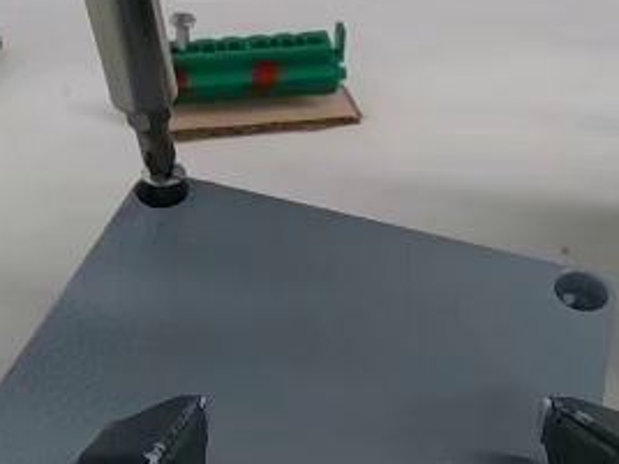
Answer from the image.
**Question:** distance the point at column 100, row 395 and the point at column 153, row 262
[millimeters]
**Answer:** 23mm

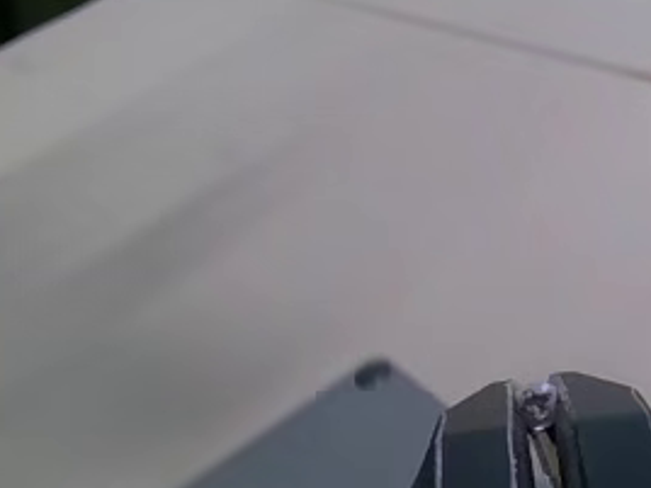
**Question:** distance the small screw located at column 535, row 406 and the point at column 236, row 154
[millimeters]
**Answer:** 298mm

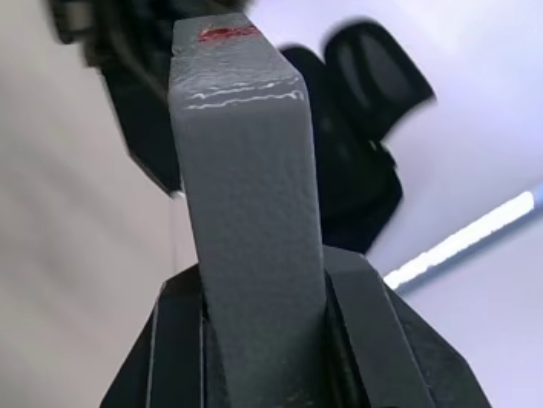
**Question:** distance the lid located at column 249, row 287 and the point at column 286, row 299
[millimeters]
**Answer:** 5mm

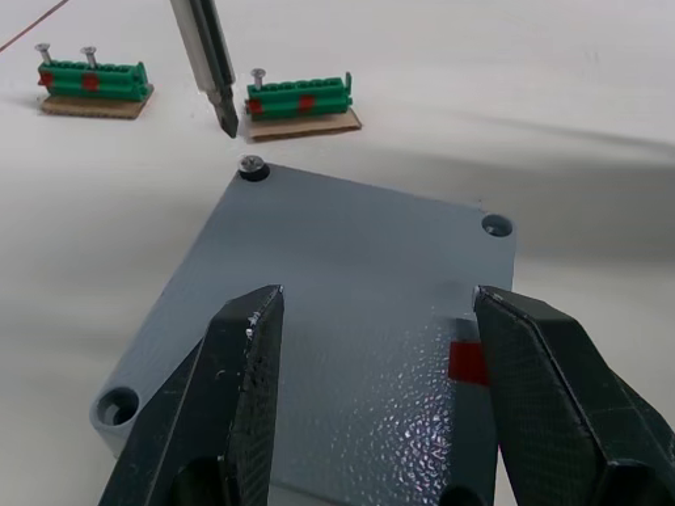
**Question:** distance the lidded box located at column 344, row 380 and the point at column 661, row 469
[millimeters]
**Answer:** 52mm

